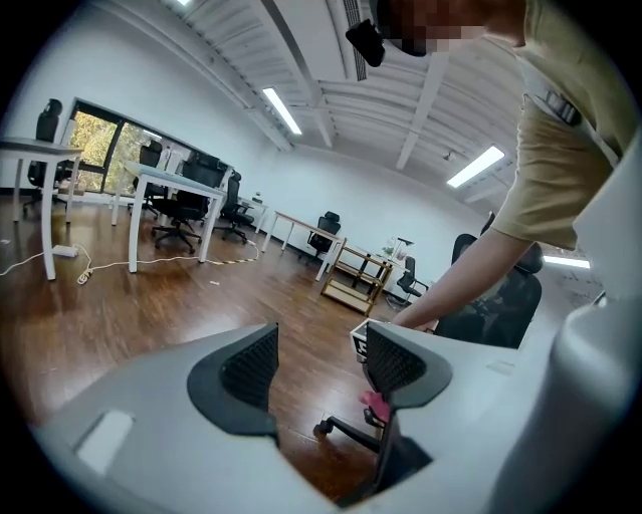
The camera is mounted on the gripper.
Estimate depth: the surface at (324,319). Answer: Around 1400 mm.
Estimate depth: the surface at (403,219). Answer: Around 2912 mm.
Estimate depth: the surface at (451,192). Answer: Around 2481 mm.
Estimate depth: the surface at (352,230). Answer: Around 3242 mm.
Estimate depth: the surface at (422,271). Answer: Around 2907 mm.
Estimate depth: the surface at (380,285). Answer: Around 1798 mm.
